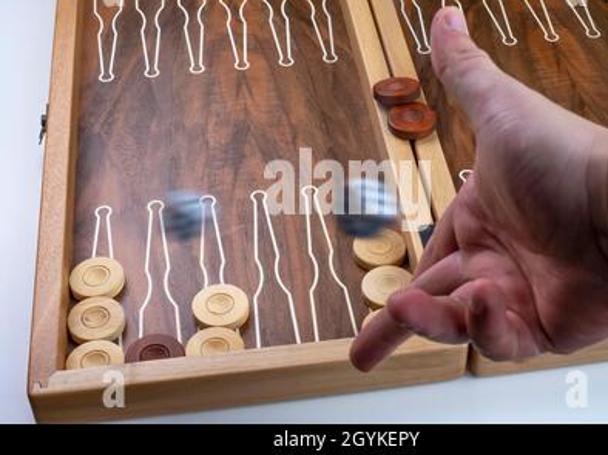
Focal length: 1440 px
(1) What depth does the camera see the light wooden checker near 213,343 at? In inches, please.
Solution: Roughly 30.1 inches.
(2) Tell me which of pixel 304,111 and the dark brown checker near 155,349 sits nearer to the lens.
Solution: The nearer one is the dark brown checker near 155,349.
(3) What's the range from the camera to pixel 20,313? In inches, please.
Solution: 31.4 inches from the camera.
